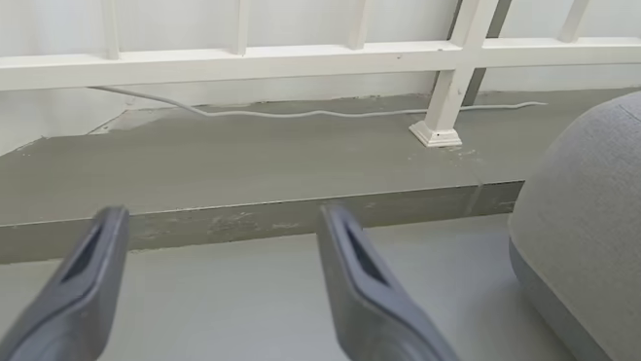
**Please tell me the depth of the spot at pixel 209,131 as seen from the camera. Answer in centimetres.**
88.8 centimetres

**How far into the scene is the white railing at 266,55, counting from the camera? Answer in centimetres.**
73.3 centimetres

